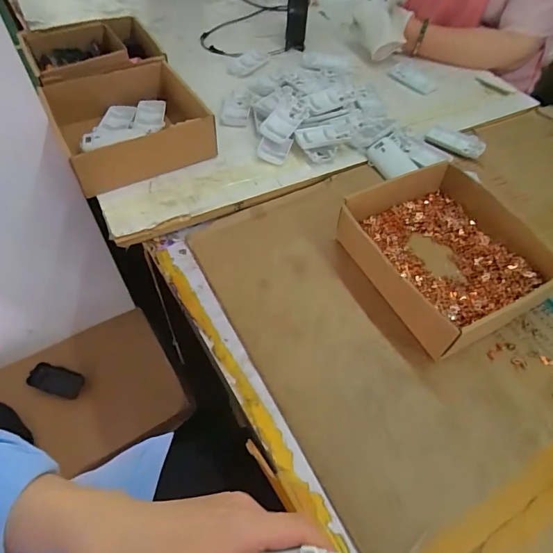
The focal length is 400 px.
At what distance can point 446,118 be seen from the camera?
0.705 meters

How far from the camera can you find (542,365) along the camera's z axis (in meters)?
0.443

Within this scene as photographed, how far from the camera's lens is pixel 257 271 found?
52.3 centimetres

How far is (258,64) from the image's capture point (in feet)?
2.521

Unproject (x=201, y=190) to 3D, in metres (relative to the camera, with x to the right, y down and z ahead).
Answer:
(-0.107, -0.122, 0.578)

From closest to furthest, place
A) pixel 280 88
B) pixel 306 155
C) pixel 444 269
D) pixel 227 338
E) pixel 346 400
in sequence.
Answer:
pixel 346 400 < pixel 227 338 < pixel 444 269 < pixel 306 155 < pixel 280 88

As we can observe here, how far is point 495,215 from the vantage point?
52.3 cm

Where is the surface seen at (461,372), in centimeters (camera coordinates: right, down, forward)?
(20.1, 10.4, 44.0)

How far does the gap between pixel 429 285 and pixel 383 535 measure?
10.43 inches

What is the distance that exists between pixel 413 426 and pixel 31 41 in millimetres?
826

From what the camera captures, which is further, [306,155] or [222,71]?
[222,71]

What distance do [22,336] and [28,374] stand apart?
3.14 inches

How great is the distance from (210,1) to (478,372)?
0.961 meters

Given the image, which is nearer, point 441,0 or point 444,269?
point 444,269

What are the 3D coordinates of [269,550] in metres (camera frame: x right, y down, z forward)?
(-0.004, 0.169, 0.250)

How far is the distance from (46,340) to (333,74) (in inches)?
30.06

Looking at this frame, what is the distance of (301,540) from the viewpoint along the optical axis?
0.822 feet

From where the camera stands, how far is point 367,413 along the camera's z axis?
0.414 meters

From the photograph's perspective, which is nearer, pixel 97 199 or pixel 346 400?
pixel 346 400

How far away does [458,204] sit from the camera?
54.9cm

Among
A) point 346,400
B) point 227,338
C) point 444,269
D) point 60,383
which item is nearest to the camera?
point 346,400

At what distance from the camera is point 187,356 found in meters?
0.886

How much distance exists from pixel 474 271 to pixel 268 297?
0.260 m
